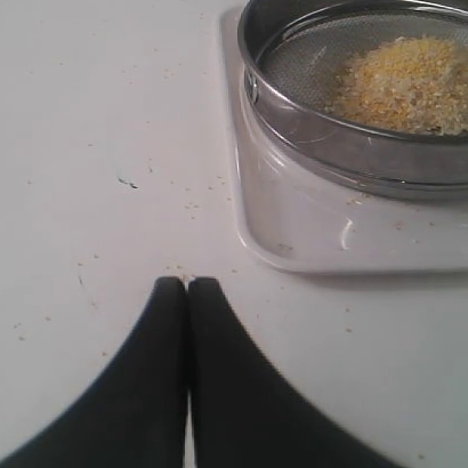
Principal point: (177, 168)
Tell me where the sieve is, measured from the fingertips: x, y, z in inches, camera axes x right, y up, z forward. 3.6, 1.7, 6.4
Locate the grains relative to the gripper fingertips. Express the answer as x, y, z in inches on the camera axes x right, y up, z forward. 5.6, 3.2, 8.5
